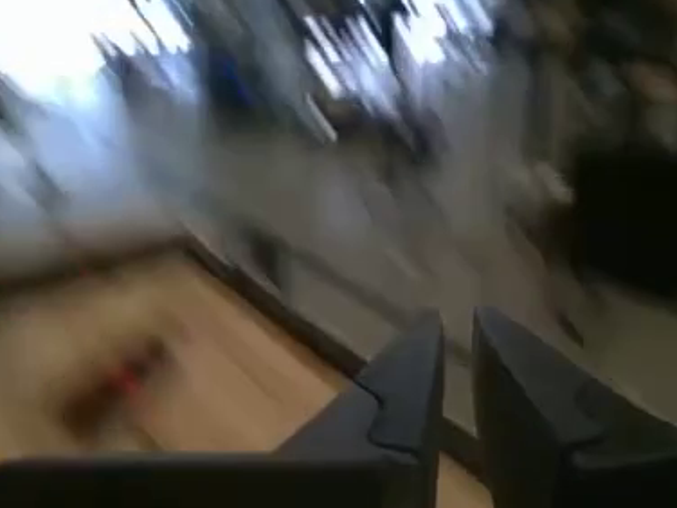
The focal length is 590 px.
est. distance pixel (595, 211) to pixel (670, 350) (meters): 0.58
pixel (670, 350) depth (meters): 1.79
line length pixel (537, 418) to pixel (206, 413) (meters): 0.44
